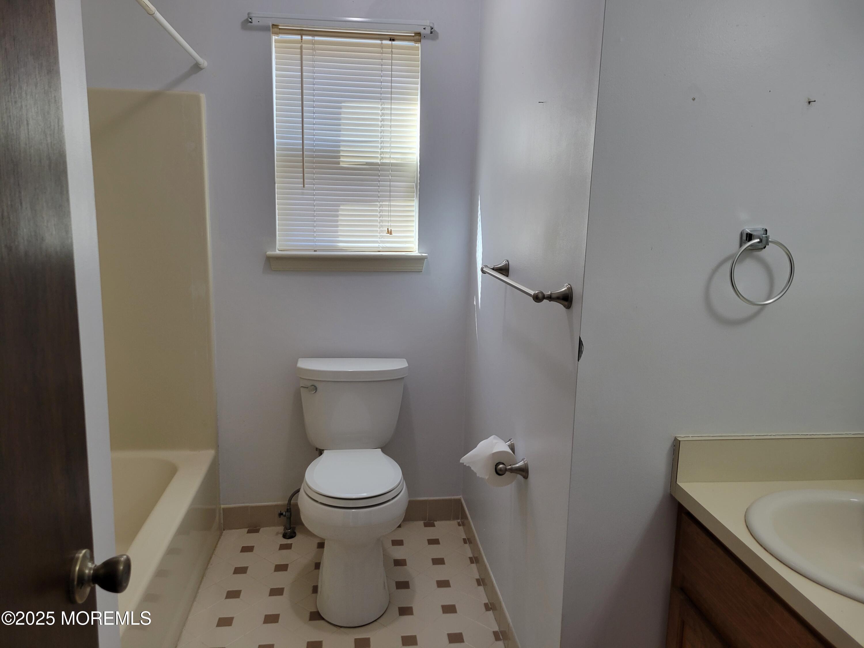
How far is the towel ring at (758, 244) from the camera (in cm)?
141.5
